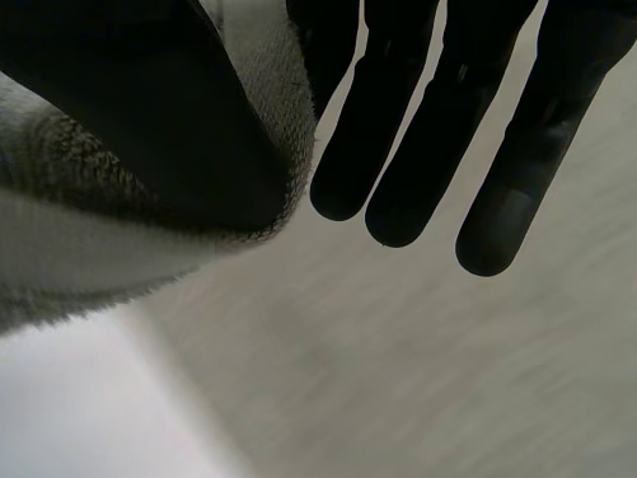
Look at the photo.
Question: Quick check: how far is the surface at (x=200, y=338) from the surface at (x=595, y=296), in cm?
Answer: 44 centimetres

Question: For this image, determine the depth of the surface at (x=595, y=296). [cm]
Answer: 52 centimetres

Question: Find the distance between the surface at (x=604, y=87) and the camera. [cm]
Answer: 52 centimetres

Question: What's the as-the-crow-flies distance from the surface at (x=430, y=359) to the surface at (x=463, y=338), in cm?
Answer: 4 centimetres

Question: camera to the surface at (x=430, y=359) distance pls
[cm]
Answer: 54 centimetres

